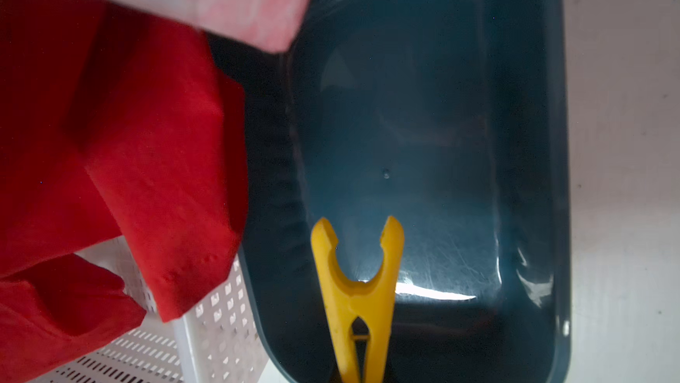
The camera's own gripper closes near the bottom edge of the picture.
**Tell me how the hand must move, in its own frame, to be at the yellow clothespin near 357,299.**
left: 0.1 cm, up: 3.5 cm, back: 0.3 cm

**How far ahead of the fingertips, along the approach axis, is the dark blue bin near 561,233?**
about 2.4 cm

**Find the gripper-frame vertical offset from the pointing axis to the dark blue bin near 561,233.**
up: 4.1 cm

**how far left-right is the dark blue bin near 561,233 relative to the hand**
right: 7.5 cm

